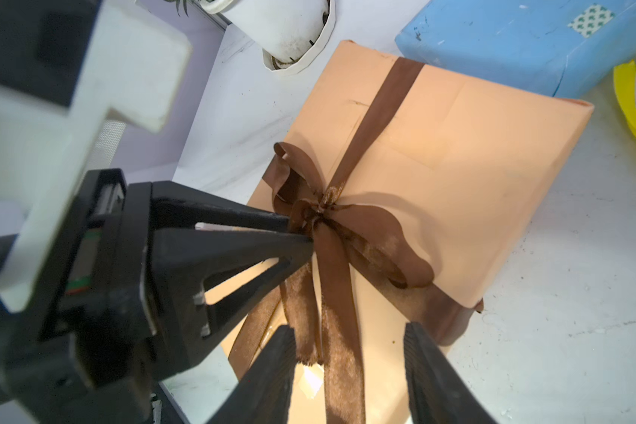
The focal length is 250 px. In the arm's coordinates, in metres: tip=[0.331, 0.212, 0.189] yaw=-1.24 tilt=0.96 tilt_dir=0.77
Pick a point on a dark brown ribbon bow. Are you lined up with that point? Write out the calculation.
Dark brown ribbon bow: at (322, 223)
Where the gripper would land if it went straight down: (390, 327)
Error right in the image ≈ -0.035 m
Error up in the image ≈ 0.052 m
Image right, in the arm's axes = (cos(yaw), sin(yaw)) = (cos(-1.24), sin(-1.24)) = (0.325, -0.946)
Image up, in the arm's axes = (-sin(yaw), cos(yaw)) = (0.946, 0.325)
Move = error right × image right + error up × image up = -0.035 × (0.325, -0.946) + 0.052 × (0.946, 0.325) = (0.038, 0.050) m
Goal = tip + move = (0.331, 0.212) + (0.038, 0.050) = (0.369, 0.262) m
Distance to move = √(0.038² + 0.050²) = 0.063 m
Lined up (within 0.02 m)? 0.063 ≥ 0.02, so no
